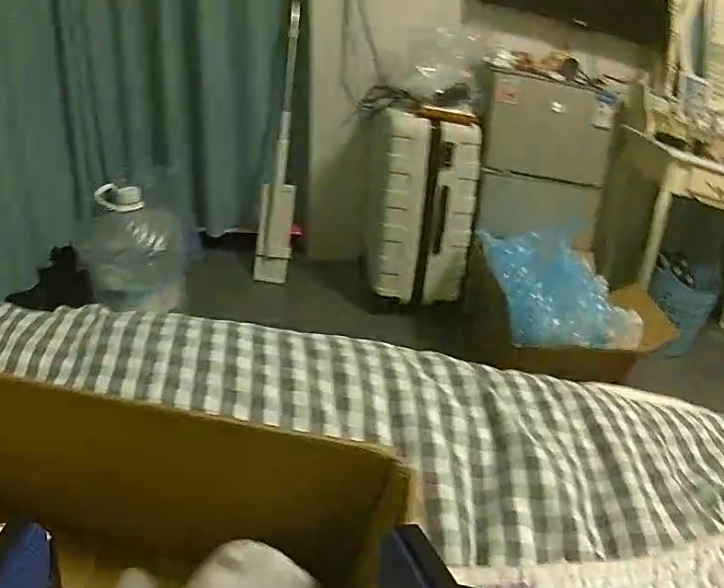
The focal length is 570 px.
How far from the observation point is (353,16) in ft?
5.77

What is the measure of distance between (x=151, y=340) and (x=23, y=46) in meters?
1.69

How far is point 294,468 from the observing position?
0.18 m

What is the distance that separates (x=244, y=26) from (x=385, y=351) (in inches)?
69.27

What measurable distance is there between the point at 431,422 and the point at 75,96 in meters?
1.97

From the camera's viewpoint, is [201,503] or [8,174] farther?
[8,174]

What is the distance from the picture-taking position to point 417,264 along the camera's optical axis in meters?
1.72

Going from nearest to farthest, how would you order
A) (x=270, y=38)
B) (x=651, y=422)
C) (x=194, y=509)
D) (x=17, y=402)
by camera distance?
1. (x=17, y=402)
2. (x=194, y=509)
3. (x=651, y=422)
4. (x=270, y=38)

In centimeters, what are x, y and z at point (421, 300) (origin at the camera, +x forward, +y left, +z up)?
(178.2, -18.9, -1.7)

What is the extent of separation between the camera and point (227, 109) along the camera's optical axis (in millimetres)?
1937

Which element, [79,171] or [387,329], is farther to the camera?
[79,171]

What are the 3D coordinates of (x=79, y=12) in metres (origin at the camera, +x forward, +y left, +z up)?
(1.677, 0.922, 1.057)

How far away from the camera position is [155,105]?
1.91 m

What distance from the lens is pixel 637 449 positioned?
1.180 ft

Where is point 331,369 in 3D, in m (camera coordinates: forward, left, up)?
(0.375, 0.020, -0.050)

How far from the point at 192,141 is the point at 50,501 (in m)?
1.95

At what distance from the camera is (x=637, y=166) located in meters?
1.74

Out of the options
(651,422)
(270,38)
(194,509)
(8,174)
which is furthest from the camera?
(270,38)

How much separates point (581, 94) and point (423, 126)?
507 mm

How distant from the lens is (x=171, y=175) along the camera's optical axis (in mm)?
2007

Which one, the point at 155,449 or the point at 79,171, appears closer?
the point at 155,449

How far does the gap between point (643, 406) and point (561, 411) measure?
0.333 ft

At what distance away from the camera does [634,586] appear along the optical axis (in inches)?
9.85
